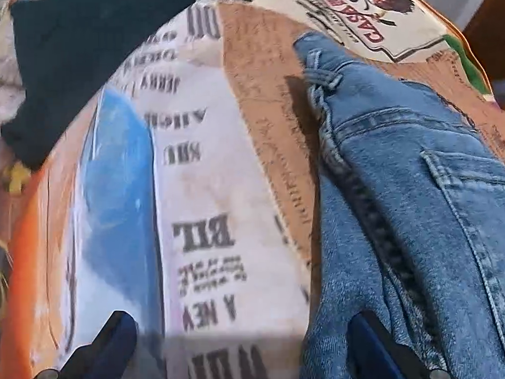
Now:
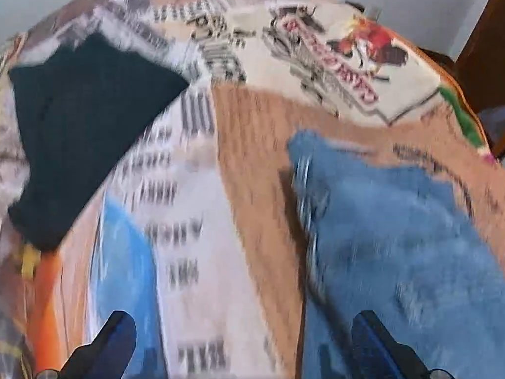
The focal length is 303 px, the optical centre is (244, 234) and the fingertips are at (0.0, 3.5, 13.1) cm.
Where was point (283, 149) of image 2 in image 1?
[291, 56]
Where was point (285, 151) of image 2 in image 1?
[293, 56]
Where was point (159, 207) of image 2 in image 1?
[161, 95]
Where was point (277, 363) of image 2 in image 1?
[290, 242]
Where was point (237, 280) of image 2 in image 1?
[243, 161]
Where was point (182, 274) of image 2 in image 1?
[183, 154]
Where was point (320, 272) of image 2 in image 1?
[336, 142]
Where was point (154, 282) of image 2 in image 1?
[151, 162]
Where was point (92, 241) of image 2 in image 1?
[86, 128]
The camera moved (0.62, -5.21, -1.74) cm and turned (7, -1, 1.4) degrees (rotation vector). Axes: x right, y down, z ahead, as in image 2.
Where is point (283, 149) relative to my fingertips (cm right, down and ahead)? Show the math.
Same point in image 1: (291, 56)
Lens distortion: too large to triangulate
Estimated depth ≈ 29.6 cm
Right of the camera ≈ 4.0 cm
Down from the camera ≈ -8.5 cm
From the fingertips = (right, down, depth) − fingertips = (4.0, -8.5, 29.6) − (0.0, 3.5, 13.1) = (4.0, -12.0, 16.5) cm
Between the fingers? no
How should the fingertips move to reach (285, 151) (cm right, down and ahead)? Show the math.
Same point in image 1: (293, 56)
Lens distortion: too large to triangulate
Estimated depth ≈ 29.5 cm
Right of the camera ≈ 4.1 cm
Down from the camera ≈ -8.3 cm
From the fingertips = (right, down, depth) − fingertips = (4.1, -8.3, 29.5) − (0.0, 3.5, 13.1) = (4.1, -11.8, 16.4) cm
Between the fingers? no
